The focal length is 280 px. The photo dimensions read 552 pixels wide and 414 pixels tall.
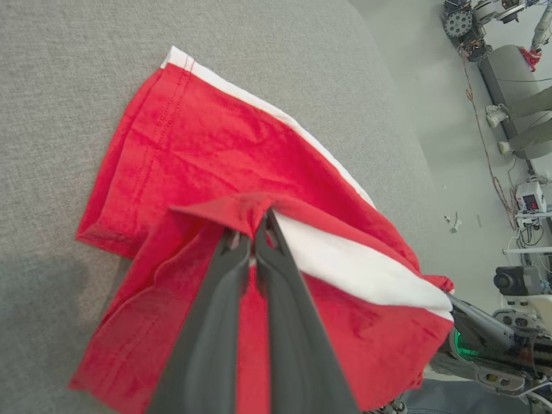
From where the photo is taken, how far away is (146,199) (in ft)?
0.47

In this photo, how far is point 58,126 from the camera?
123mm

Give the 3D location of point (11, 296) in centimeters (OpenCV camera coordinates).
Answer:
(-10.5, 3.7, 10.0)

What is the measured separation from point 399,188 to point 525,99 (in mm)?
2430

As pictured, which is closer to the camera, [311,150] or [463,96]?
[311,150]

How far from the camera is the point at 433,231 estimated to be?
438 mm

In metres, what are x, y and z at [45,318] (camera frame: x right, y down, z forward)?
(-0.095, 0.047, 0.106)

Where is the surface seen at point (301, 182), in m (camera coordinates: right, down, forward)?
(0.019, -0.019, 0.220)

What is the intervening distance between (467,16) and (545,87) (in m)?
0.76

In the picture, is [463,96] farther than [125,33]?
Yes

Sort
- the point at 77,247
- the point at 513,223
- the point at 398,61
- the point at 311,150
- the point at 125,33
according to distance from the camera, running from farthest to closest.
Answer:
1. the point at 513,223
2. the point at 398,61
3. the point at 311,150
4. the point at 125,33
5. the point at 77,247

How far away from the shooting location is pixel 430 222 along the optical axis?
1.419 feet

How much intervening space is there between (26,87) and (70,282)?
95 mm

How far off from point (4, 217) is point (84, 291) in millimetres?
46

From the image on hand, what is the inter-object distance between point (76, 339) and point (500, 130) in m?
2.82

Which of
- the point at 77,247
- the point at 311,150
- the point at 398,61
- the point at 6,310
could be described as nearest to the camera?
the point at 6,310

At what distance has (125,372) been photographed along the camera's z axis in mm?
122

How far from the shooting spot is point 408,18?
1.74 meters

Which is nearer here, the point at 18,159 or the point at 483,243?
the point at 18,159

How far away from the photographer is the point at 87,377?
0.368ft

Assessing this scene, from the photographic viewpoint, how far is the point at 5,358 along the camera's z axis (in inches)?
3.75

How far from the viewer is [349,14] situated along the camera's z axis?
0.40 metres

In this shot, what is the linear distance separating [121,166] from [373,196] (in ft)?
0.84
